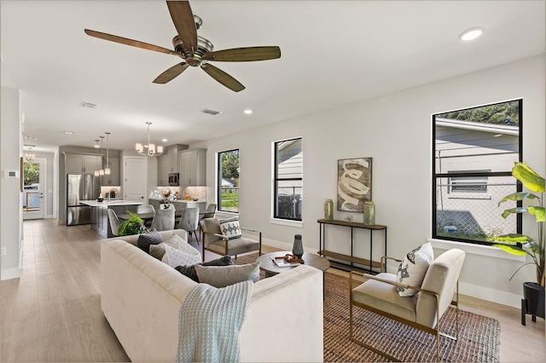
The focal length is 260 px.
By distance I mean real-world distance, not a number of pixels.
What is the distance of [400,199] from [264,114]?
9.49ft

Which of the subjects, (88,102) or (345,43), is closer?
(345,43)

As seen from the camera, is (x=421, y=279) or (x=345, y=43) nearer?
(x=421, y=279)

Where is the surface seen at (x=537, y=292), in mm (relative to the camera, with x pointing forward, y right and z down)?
(2535, 2554, 1077)

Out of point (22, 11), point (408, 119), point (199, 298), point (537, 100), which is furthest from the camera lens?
point (408, 119)

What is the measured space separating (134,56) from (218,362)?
9.76ft

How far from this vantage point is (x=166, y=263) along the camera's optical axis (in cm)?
200

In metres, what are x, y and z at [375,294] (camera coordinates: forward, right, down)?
(2.28, 0.89, 0.98)

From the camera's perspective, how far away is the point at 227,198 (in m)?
7.30

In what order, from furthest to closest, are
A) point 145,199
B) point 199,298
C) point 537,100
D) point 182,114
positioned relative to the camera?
point 145,199, point 182,114, point 537,100, point 199,298

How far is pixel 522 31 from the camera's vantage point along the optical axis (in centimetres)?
238

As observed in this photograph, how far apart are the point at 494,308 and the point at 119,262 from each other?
388cm

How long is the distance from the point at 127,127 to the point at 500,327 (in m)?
7.16

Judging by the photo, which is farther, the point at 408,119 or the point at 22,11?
the point at 408,119

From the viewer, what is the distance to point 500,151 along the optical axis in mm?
3172

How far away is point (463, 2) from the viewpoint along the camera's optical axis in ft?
6.57

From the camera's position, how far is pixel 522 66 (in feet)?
9.53

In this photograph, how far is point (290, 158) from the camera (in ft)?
18.6

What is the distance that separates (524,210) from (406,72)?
194 cm

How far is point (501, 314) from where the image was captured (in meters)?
2.77

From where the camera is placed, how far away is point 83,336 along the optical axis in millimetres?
2350

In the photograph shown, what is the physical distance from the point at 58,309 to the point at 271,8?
3664 millimetres

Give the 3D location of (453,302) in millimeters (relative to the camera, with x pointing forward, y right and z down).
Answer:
(2715, 1869, 1250)
